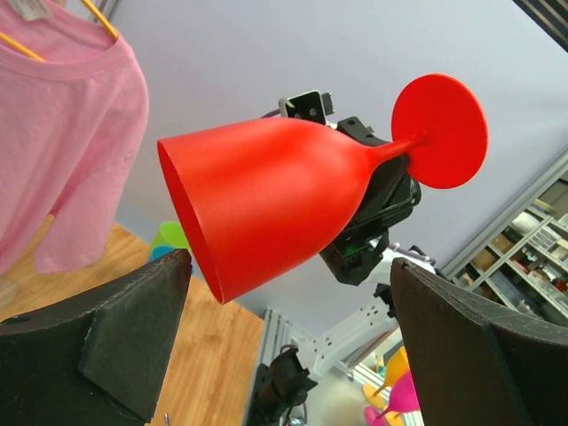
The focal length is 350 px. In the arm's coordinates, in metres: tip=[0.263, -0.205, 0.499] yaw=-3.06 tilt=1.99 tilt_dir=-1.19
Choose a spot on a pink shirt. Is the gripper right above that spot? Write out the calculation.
Pink shirt: at (74, 108)
Spot straight below the gripper: (287, 259)
Gap right in the picture ≈ -0.239 m
Gap up in the picture ≈ 0.285 m
Picture right, in the arm's axes = (cos(yaw), sin(yaw)) = (cos(-3.06), sin(-3.06)) = (-0.997, -0.082)
Picture up, in the arm's axes = (-sin(yaw), cos(yaw)) = (0.082, -0.997)
Move = gap right × picture right + gap up × picture up = -0.239 × (-0.997, -0.082) + 0.285 × (0.082, -0.997) = (0.262, -0.265) m
New position = tip + move = (0.263, -0.205) + (0.262, -0.265) = (0.525, -0.470) m
Length of the move = √(0.262² + (-0.265)²) = 0.373 m
Lined up (within 0.02 m)? 0.373 ≥ 0.02, so no
